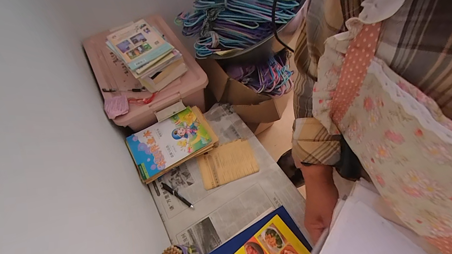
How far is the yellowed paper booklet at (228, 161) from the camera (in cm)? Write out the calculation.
Endpoints: (200, 172), (254, 153)
Actual size ≈ 20.7 cm
Apparent size = sqrt((254 - 200)^2 + (172 - 153)^2) = 57 px
Focal length ≈ 200 px
Distance = focal length * actual size / apparent size = 200 * 20.7 / 57 = 72.6 cm
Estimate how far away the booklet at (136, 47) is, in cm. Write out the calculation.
Endpoints: (116, 55), (158, 31)
Actual size ≈ 16.4 cm
Apparent size = sqrt((158 - 116)^2 + (55 - 31)^2) = 48 px
Distance = focal length * actual size / apparent size = 200 * 16.4 / 48 = 68.3 cm
